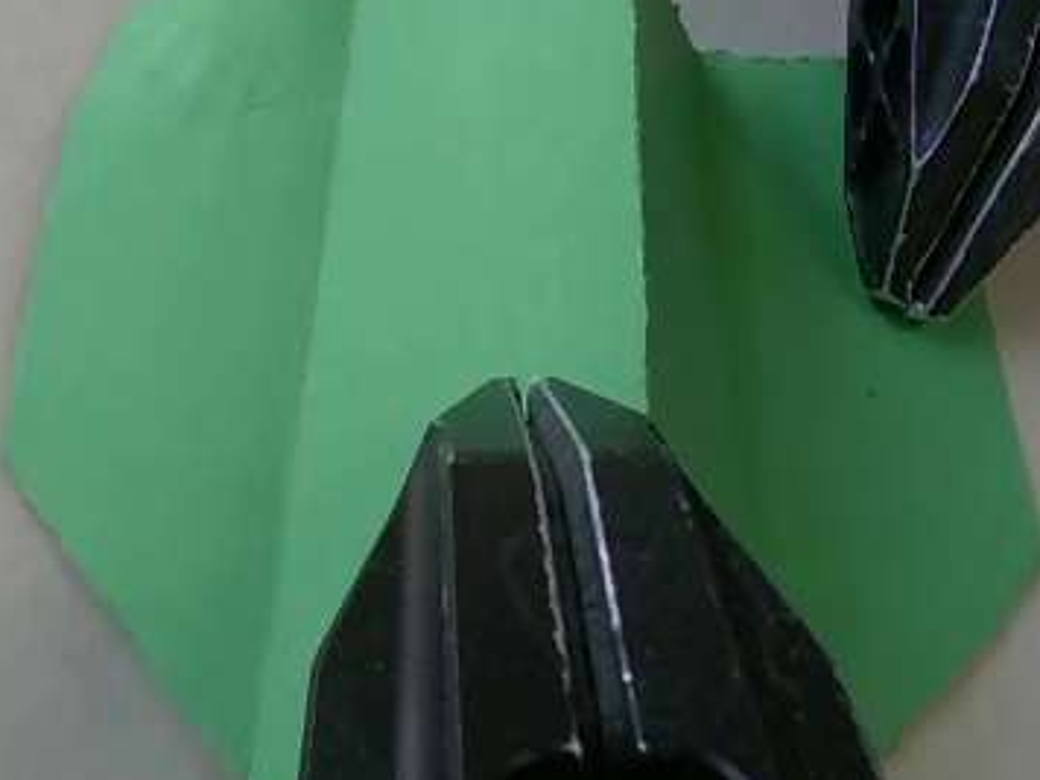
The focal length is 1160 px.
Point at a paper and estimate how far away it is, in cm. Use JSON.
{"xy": [407, 167], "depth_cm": 13.2}
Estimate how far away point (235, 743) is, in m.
0.106
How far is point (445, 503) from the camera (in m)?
0.070
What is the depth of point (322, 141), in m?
0.148
